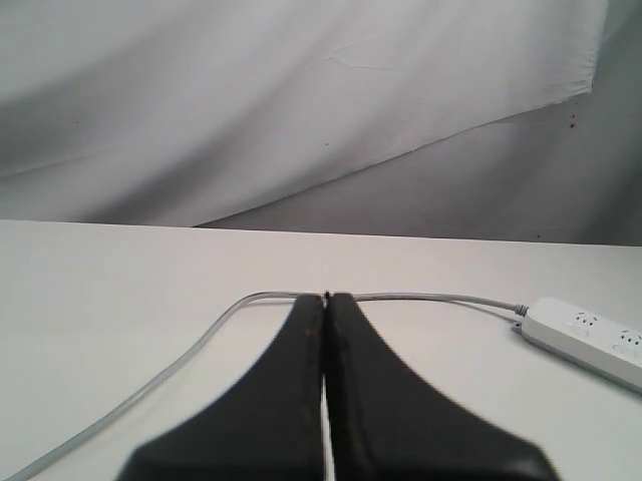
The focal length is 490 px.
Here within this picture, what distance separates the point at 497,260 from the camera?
705 millimetres

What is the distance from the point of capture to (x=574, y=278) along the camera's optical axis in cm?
67.1

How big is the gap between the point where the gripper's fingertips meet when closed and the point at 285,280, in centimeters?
46.6

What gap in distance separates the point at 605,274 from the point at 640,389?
27.2 centimetres

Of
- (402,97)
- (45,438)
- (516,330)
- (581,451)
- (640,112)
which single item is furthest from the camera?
(640,112)

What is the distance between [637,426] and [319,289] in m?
0.322

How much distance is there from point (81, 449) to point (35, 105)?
629 mm

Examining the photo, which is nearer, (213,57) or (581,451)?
(581,451)

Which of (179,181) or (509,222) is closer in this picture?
(179,181)

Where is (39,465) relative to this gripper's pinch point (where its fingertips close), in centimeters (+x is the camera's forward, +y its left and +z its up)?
(20.7, 18.6, -13.1)

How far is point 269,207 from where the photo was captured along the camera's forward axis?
98.2 cm

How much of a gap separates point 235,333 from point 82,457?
0.557ft

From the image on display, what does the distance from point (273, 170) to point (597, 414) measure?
667mm

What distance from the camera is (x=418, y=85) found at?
0.947 metres

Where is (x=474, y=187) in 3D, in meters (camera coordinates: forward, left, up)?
(1.083, -0.341, 0.067)

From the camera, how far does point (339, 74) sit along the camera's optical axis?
0.899m

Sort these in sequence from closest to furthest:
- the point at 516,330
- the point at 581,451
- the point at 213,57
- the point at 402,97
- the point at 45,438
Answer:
the point at 45,438 → the point at 581,451 → the point at 516,330 → the point at 213,57 → the point at 402,97

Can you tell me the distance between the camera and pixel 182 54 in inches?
32.12

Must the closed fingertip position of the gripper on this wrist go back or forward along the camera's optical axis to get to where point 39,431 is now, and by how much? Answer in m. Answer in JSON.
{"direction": "forward", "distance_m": 0.233}

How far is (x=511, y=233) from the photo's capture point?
1.161 meters

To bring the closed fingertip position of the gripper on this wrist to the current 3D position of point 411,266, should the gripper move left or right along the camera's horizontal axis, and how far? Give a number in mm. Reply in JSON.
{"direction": "right", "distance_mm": 121}

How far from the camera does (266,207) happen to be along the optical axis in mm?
981

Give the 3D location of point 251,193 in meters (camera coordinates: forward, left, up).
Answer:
(0.958, 0.132, 0.047)

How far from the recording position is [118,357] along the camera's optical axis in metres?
0.431

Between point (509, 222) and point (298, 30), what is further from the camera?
point (509, 222)

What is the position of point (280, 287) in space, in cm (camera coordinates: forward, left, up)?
(56.6, 4.5, -7.9)

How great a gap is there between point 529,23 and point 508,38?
1.81 inches
